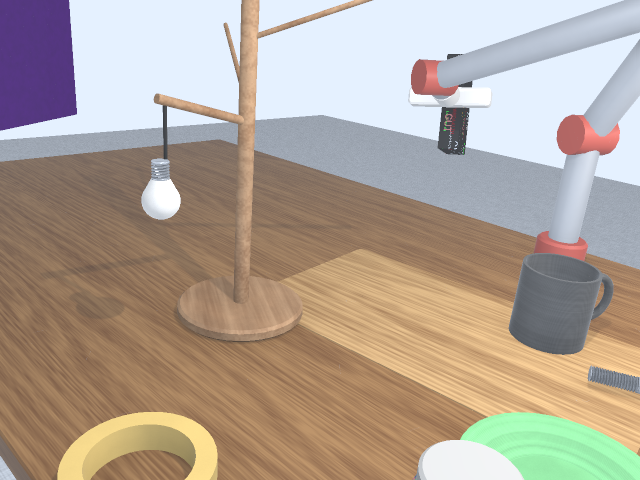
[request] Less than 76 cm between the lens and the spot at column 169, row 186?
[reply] Yes
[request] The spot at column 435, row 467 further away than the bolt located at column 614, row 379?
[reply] No
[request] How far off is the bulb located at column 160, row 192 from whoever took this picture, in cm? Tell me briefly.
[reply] Measured from the camera, the bulb located at column 160, row 192 is 52.4 cm away.
